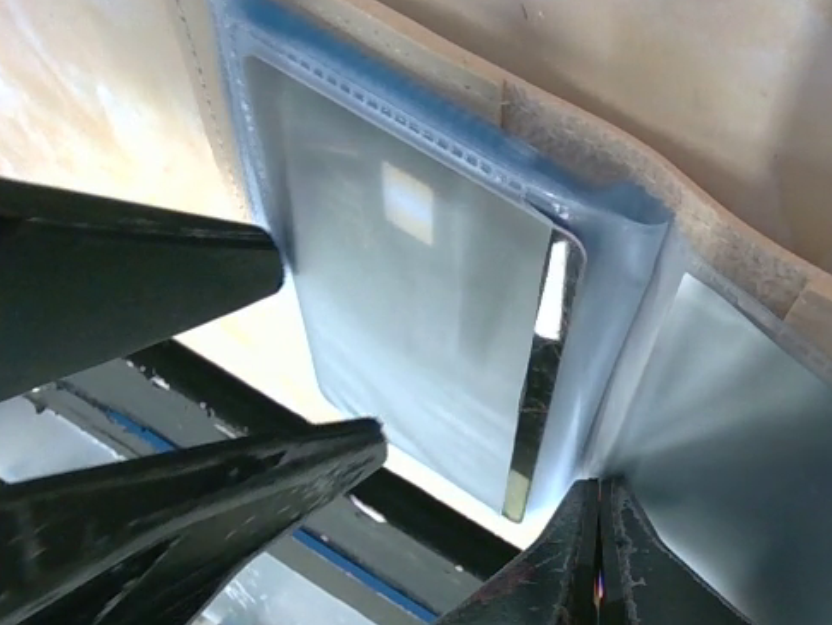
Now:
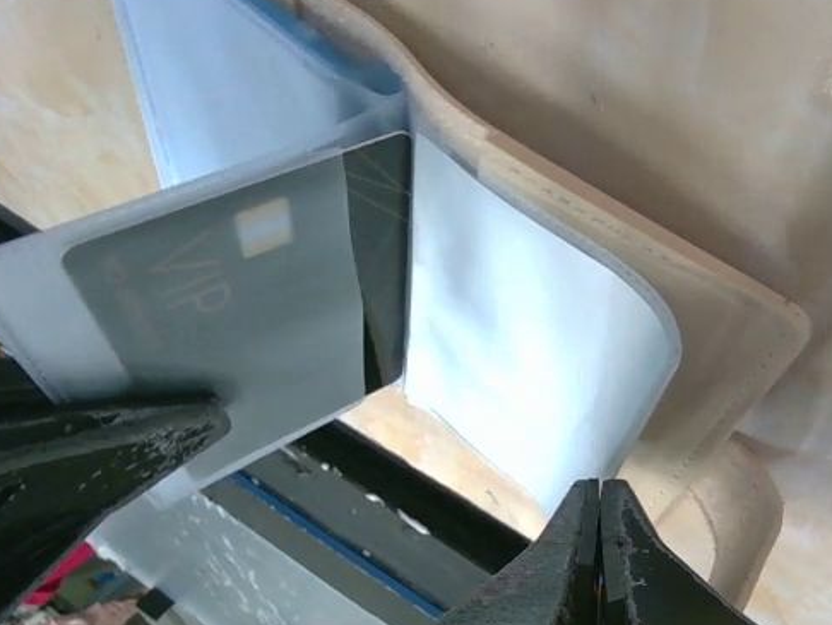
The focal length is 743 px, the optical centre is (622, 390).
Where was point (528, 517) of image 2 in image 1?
[490, 511]
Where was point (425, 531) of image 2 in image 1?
[381, 519]
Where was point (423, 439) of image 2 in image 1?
hidden
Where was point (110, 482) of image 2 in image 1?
moved
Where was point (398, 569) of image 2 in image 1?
[358, 555]
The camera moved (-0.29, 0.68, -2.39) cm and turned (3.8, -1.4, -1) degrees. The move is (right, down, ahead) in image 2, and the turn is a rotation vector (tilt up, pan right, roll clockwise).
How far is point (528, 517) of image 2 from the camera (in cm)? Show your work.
In image 1: (490, 511)
Lens distortion: small
Corrected for the turn = (490, 511) rotated by (-3.8, 1.4, 1) degrees = (505, 559)
Disparity in y = 559 - 517 = 42 px
Pixels from centre = 559 - 390 = 169 px
Depth = (focal length · move down - pixels from centre · move ahead) / disparity = (743 · 0.68 - 169 · (-2.39)) / 42 = (505.24 - (-403.91)) / 42 = 909.15 / 42 = 21.6 cm
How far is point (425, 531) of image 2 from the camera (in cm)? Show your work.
In image 1: (381, 519)
Lens distortion: small
Corrected for the turn = (381, 519) rotated by (-3.8, 1.4, 1) degrees = (395, 565)
Disparity in y = 565 - 531 = 34 px
Pixels from centre = 565 - 390 = 175 px
Depth = (focal length · move down - pixels from centre · move ahead) / disparity = (743 · 0.68 - 175 · (-2.39)) / 34 = (505.24 - (-418.25)) / 34 = 923.49 / 34 = 27.2 cm
